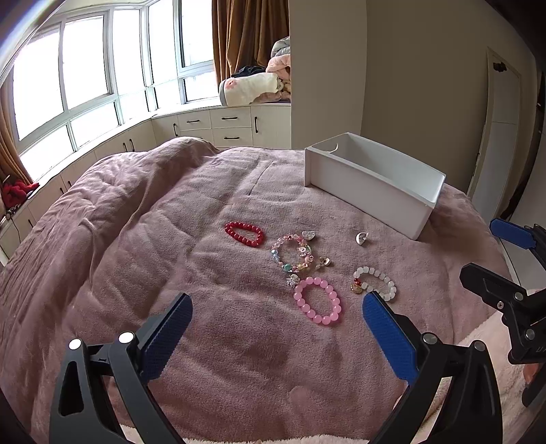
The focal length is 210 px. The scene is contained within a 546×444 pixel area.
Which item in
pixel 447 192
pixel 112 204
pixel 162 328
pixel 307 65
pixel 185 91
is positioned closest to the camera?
pixel 162 328

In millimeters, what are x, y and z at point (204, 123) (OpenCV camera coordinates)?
(-577, -926, 1475)

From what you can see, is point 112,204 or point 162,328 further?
point 112,204

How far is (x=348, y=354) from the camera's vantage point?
225 mm

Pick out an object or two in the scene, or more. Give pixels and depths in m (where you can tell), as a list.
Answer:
- pink bead bracelet (317, 304)
- small silver ring (361, 238)
- multicolour charm bracelet (292, 252)
- gold charm (356, 288): 0.292 m
- red bead bracelet (244, 233)
- empty white box (371, 178): 0.347 m

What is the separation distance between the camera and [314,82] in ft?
2.725

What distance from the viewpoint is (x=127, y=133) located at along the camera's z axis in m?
1.343

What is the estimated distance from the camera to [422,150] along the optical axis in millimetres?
961

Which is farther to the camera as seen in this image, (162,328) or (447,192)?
(447,192)

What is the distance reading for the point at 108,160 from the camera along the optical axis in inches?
29.52

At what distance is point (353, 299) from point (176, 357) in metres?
0.258

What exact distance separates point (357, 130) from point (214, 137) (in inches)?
45.08

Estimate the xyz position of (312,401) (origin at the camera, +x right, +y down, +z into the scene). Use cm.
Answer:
(4.4, 19.2, 18.5)

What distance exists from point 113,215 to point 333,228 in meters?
0.493

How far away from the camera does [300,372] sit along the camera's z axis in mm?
215

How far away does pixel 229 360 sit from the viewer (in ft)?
0.736

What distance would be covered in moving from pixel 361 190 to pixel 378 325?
34.8cm

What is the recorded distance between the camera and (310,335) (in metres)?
0.248
